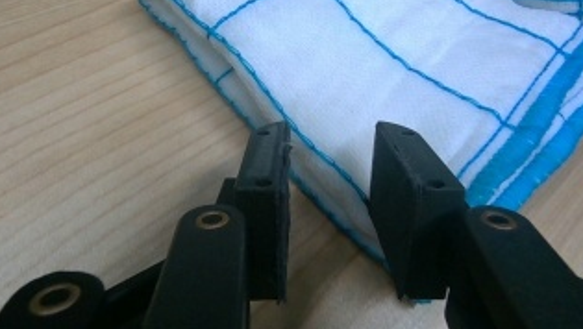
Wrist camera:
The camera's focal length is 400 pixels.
- camera depth of pixel (211, 39) (centimeters): 12.5
- distance from camera to pixel (454, 292) (centimeters): 6.9
- depth separation pixel (371, 167) to pixel (506, 134) (centimeters): 2.8
- pixel (498, 167) depth (centimeters): 12.1
- range to pixel (12, 41) (centimeters): 12.7
- dist pixel (454, 292) to pixel (371, 167) (centimeters): 4.5
- pixel (582, 71) z-depth (centimeters): 15.8
